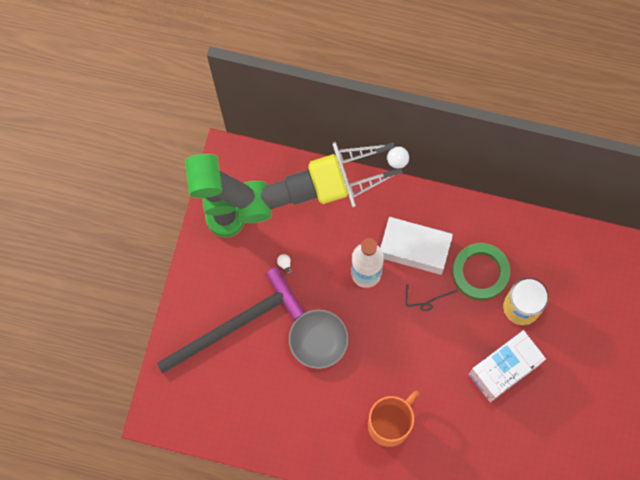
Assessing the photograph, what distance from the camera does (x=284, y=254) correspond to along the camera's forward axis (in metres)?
2.596

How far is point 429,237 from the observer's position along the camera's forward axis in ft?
8.409

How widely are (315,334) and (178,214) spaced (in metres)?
0.875

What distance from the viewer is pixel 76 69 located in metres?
3.427

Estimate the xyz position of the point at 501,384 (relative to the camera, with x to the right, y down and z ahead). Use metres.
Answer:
(0.346, 0.275, 2.463)

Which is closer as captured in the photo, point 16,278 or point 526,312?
point 526,312

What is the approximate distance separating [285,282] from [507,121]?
1.770 ft

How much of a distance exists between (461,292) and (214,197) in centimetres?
54.9

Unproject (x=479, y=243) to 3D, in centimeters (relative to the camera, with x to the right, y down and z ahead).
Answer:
(31.9, 0.7, 258.9)

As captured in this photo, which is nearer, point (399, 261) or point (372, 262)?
point (372, 262)

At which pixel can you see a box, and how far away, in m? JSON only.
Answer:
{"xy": [415, 245], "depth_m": 2.559}

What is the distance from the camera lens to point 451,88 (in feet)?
11.156

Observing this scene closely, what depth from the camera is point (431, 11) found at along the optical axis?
345.4cm

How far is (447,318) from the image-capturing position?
257.8cm

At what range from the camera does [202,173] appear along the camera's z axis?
7.545 feet

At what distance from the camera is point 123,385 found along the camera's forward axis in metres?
3.222

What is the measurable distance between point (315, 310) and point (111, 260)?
2.996ft
